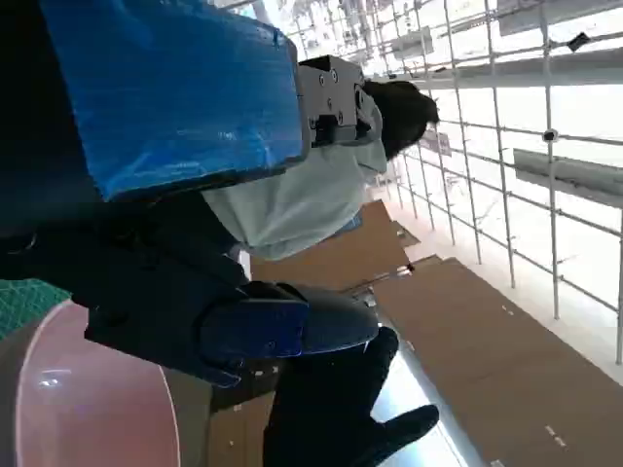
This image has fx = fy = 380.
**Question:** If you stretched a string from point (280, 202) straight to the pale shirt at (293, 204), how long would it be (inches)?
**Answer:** 1.0 inches

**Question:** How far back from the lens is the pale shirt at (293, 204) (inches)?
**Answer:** 31.0 inches

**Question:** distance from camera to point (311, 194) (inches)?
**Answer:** 30.8 inches

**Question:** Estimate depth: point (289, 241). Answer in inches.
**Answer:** 34.1 inches

